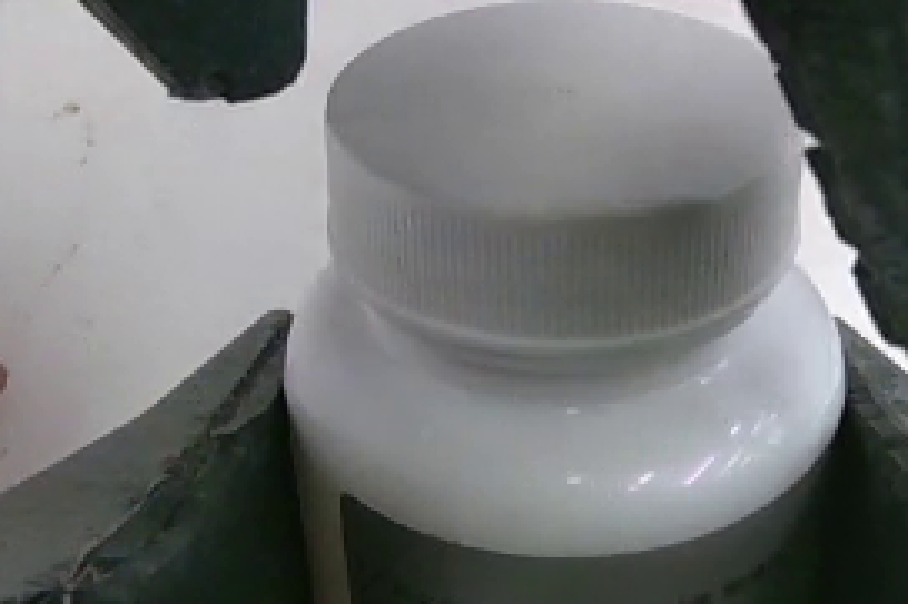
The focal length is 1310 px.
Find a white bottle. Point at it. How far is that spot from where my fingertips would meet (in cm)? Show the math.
Where the fingertips would meet: at (569, 349), depth ≈ 14.9 cm
White bottle: at (562, 362), depth ≈ 9.7 cm
Forward = object depth − fingertip depth = 9.7 − 14.9 = -5.2 cm
Right of the fingertips ≈ -0.1 cm
Down from the fingertips ≈ -0.5 cm
Total distance = √(forward² + right² + down²) = √((-5.2)² + (-0.1)² + (-0.5)²) = 5.2 cm
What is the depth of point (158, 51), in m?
0.118
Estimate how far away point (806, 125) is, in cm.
6.6
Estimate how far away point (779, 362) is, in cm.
10.7
